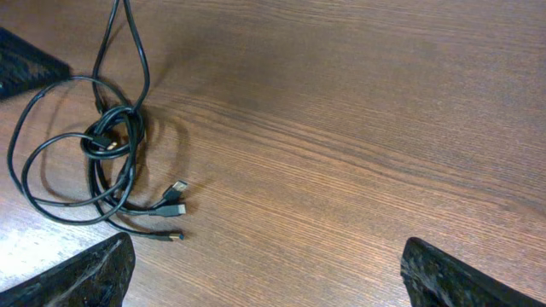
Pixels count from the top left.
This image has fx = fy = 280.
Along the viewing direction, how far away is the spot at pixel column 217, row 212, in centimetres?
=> 31.8 cm.
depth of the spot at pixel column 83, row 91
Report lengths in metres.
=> 0.405 m.
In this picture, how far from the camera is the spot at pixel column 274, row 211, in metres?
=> 0.305 m.
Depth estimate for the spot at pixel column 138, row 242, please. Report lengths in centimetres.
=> 32.9 cm.
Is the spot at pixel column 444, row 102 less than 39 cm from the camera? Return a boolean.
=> True
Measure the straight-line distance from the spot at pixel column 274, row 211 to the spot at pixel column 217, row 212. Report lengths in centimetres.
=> 6.6 cm.
